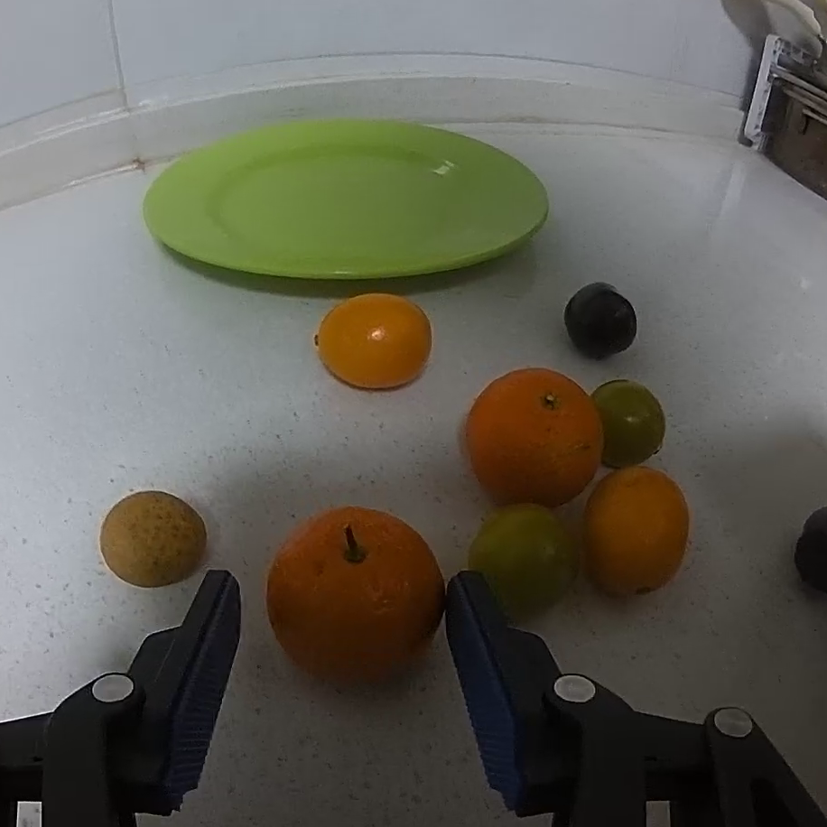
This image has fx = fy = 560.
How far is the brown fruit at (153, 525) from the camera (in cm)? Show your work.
Actual size ≈ 2.5 cm
Endpoints: (153, 489), (153, 588)
Apparent size = 588 - 489 = 99 px
Distance from the camera = focal length × actual size / apparent size = 560 × 2.5 / 99 = 14.1 cm
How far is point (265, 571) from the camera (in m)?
0.15
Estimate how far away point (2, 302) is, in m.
0.24
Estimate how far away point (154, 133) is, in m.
0.34
